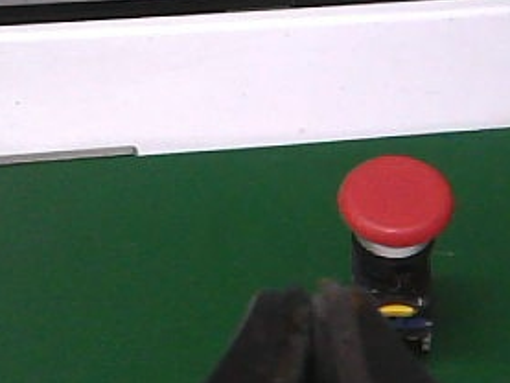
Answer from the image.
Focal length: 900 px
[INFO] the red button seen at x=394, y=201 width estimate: 4cm
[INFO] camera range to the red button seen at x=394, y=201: 30cm
